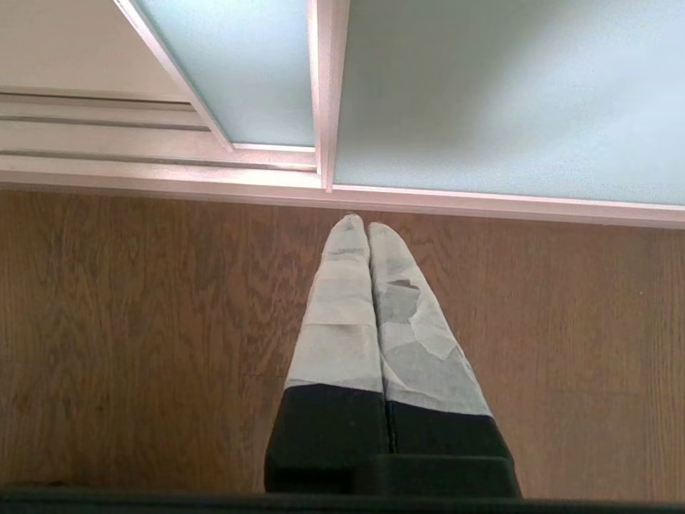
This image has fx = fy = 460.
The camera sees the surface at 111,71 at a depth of 20 in.
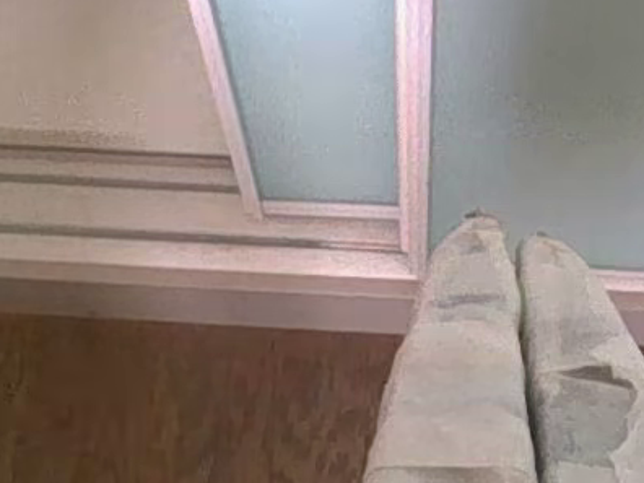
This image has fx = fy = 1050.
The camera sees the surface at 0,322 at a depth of 31 in.
